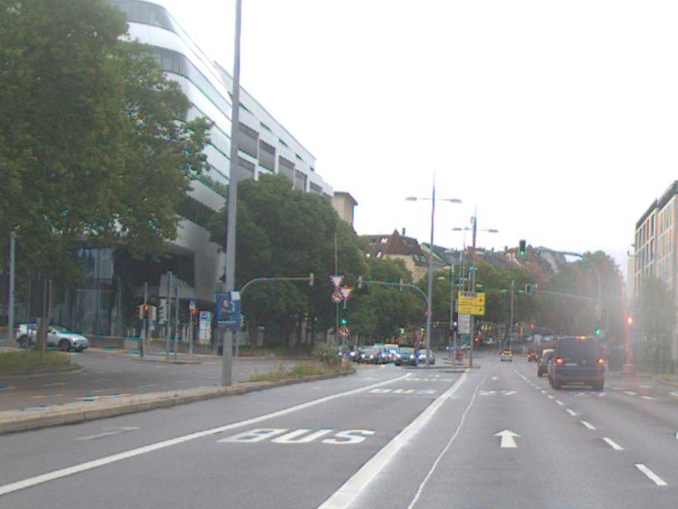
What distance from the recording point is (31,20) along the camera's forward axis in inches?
2217

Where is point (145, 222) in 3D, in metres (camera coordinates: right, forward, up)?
(-9.51, 77.91, 1.44)

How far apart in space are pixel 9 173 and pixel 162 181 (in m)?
22.8

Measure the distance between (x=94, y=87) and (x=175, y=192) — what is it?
21726 millimetres

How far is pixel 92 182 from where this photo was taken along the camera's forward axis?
65041mm

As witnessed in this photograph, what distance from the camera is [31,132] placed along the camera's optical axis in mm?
57697

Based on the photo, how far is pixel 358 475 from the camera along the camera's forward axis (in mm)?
17937

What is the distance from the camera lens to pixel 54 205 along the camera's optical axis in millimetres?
60964

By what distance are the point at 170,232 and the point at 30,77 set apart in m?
23.7

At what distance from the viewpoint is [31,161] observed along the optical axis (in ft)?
186

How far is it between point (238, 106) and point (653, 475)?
32.8 metres

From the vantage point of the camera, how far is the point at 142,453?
70.2 ft

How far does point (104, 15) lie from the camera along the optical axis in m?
56.8

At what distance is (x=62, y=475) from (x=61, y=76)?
43979 mm

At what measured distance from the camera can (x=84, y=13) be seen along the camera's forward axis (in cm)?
5685

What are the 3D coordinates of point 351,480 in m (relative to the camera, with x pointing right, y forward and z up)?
(0.14, 17.41, -2.46)

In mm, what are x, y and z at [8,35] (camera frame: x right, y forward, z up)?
(-11315, 55527, 7212)
